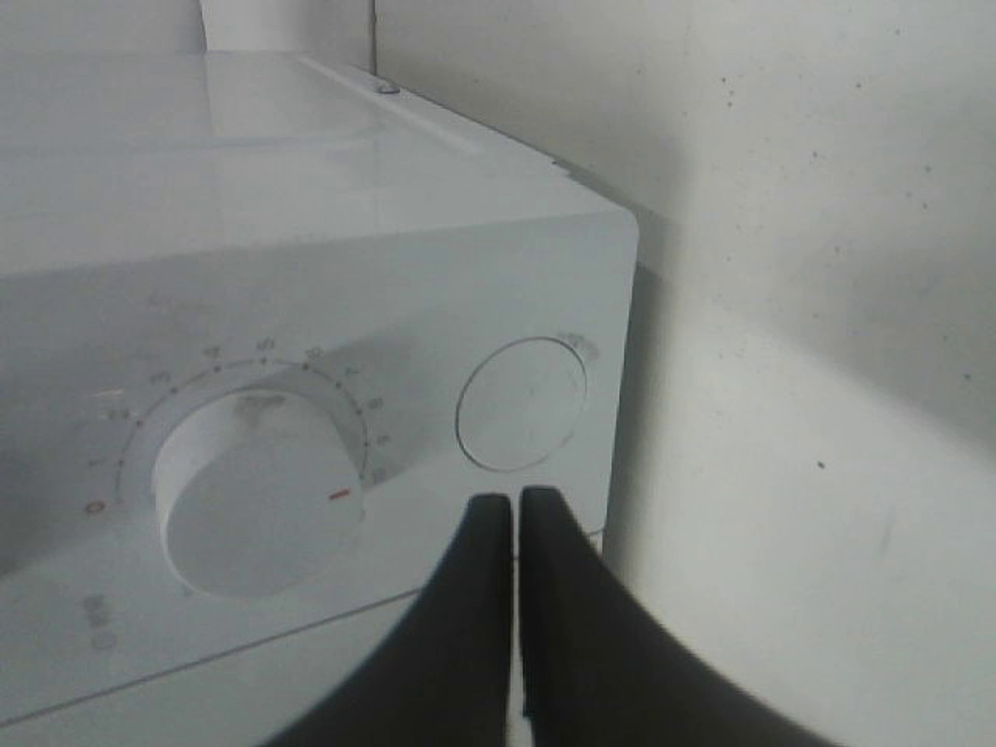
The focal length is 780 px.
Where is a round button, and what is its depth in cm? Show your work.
Location: (522, 405)
Edge pixels: (468, 458), (574, 351)
Apparent size = sqrt((574 - 468)^2 + (458 - 351)^2) = 151 px
Actual size ≈ 3.4 cm
Distance from the camera = focal length * actual size / apparent size = 780 * 3.4 / 151 = 17.6 cm
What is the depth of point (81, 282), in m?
0.13
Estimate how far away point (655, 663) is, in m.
0.07
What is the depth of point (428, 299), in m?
0.16
